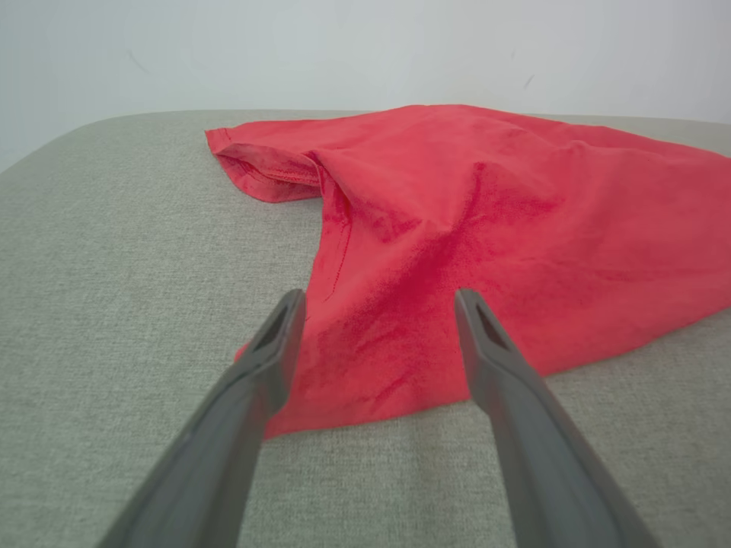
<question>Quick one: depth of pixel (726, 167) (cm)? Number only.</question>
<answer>25.0</answer>
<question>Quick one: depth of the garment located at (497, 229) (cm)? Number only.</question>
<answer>20.5</answer>
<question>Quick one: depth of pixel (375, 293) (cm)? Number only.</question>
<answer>16.1</answer>
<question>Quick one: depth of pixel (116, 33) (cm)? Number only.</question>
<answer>54.0</answer>
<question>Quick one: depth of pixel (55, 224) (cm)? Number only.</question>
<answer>24.5</answer>
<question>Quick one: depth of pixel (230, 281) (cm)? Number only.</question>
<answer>20.1</answer>
